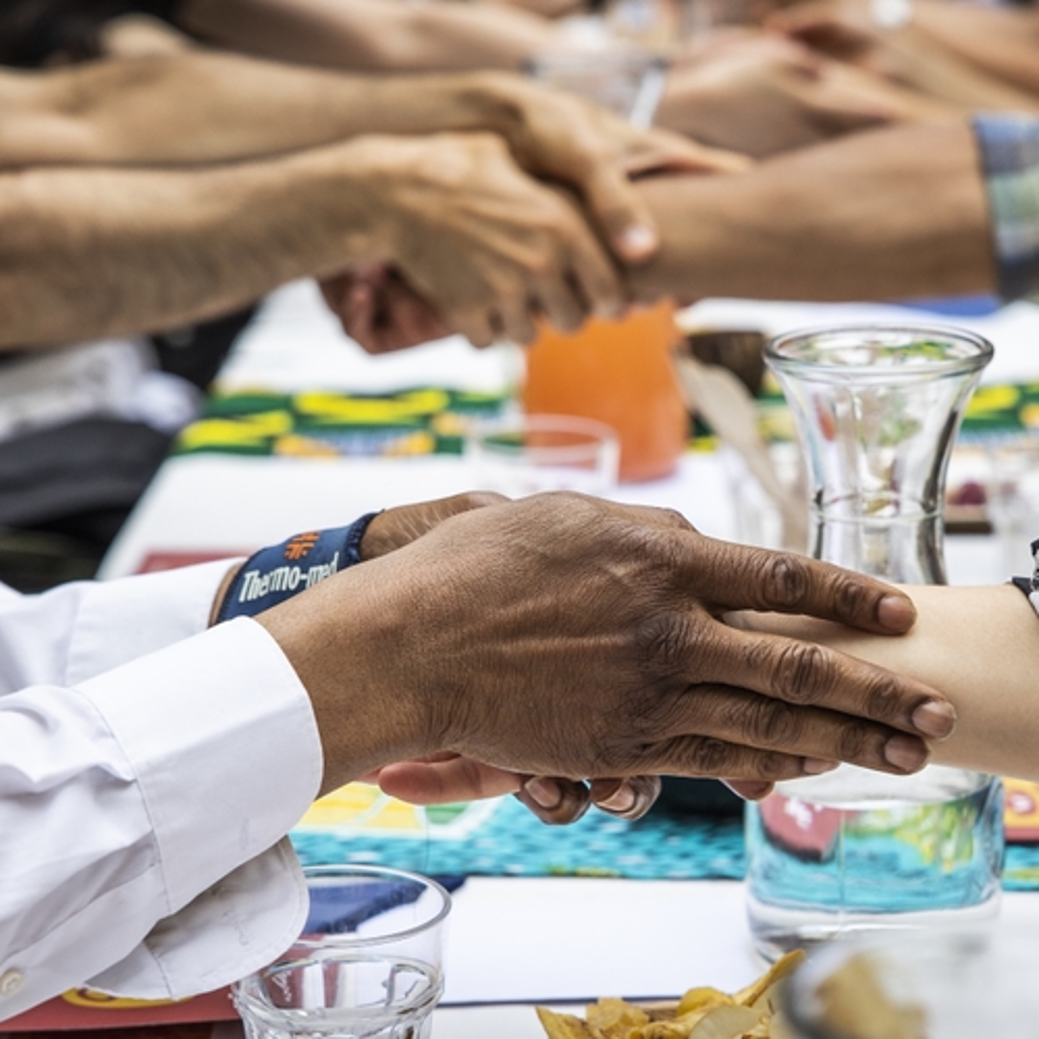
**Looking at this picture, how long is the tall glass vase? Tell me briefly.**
The span of the tall glass vase along its longest direction is 0.22 m.

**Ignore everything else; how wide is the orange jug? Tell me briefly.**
The estimated width of the orange jug is 0.11 m.

